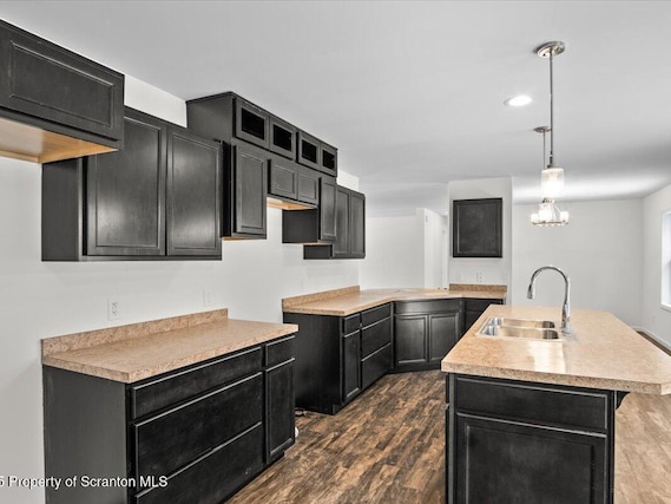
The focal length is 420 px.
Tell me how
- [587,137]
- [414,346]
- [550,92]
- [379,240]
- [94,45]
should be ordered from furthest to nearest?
[379,240], [414,346], [587,137], [550,92], [94,45]

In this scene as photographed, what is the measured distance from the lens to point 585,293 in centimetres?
765

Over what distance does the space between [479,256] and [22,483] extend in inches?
189

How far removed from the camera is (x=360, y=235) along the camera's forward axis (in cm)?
479

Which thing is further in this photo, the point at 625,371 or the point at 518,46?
the point at 518,46

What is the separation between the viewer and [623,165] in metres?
4.70

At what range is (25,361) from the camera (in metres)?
1.93

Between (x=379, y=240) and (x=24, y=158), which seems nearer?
(x=24, y=158)

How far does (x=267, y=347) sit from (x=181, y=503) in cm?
91

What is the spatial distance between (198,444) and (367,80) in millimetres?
2171

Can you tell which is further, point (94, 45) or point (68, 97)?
point (94, 45)

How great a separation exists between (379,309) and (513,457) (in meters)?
2.63

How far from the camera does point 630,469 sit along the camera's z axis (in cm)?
270

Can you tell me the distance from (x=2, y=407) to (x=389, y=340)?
3.55 meters

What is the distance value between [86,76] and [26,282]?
3.22ft

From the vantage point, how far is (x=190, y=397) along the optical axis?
6.69ft

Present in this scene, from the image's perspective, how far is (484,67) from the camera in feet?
7.53

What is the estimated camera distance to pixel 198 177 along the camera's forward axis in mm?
2531

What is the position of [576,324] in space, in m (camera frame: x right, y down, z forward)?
(1.63, 0.49, 2.84)

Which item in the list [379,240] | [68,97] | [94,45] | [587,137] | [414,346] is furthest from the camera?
[379,240]

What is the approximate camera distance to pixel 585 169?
16.0 feet

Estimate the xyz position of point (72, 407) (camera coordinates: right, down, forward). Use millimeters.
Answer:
(-1196, 708, 1918)

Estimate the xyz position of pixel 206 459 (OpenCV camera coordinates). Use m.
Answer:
(-0.65, 1.05, 2.13)
